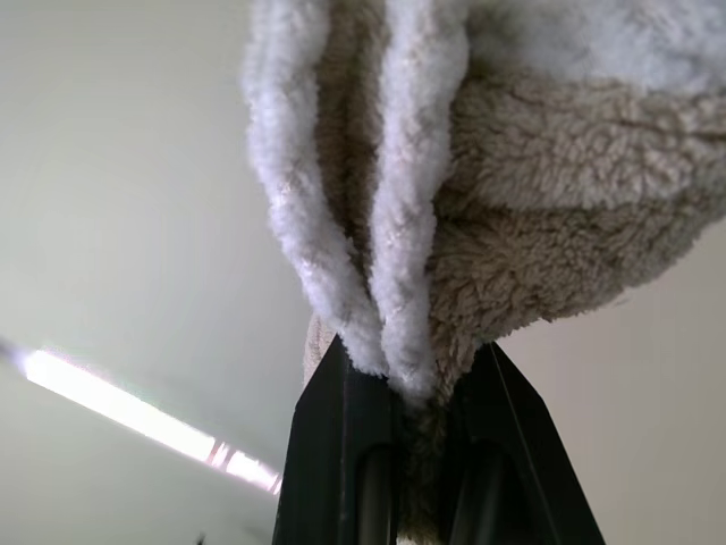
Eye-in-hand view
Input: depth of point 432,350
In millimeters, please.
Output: 63 mm
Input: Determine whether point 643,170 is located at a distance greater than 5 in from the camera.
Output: no
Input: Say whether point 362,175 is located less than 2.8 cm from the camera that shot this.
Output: no
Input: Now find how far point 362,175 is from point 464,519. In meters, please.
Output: 0.050 m
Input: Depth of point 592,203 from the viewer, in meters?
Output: 0.060 m
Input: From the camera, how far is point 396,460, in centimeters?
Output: 6.0 cm
